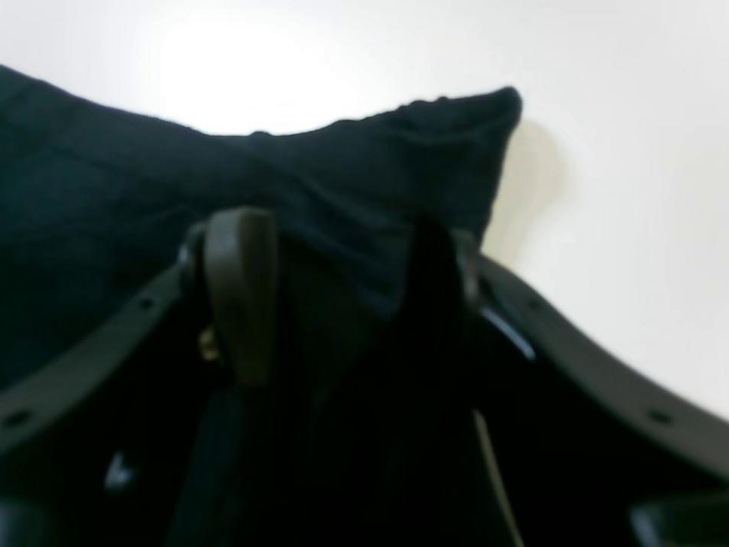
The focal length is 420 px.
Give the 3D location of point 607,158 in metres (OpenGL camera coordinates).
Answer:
(0.061, 0.029, -0.108)

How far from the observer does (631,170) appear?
10.6 cm

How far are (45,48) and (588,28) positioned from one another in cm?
20.8

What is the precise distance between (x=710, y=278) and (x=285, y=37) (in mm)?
139

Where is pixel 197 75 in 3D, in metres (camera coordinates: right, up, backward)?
(-0.061, 0.071, -0.147)

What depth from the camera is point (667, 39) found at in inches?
4.20

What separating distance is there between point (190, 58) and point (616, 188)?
0.14 metres

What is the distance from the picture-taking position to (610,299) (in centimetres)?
10.4

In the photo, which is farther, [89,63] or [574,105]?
[89,63]

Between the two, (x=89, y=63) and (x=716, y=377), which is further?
(x=89, y=63)

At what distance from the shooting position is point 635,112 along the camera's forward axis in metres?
0.11

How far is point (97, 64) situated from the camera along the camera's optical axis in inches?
6.28

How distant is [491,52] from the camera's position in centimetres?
12.0

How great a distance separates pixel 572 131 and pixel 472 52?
0.04 meters

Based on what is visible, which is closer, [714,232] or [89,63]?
[714,232]

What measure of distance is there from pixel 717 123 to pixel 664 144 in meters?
0.01

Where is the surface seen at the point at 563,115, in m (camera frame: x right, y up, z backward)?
(0.052, 0.042, -0.112)

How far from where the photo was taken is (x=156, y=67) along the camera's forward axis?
15.3 cm

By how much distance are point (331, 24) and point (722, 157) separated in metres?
0.11

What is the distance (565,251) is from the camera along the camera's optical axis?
10.8 cm

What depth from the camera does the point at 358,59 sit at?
13.1cm
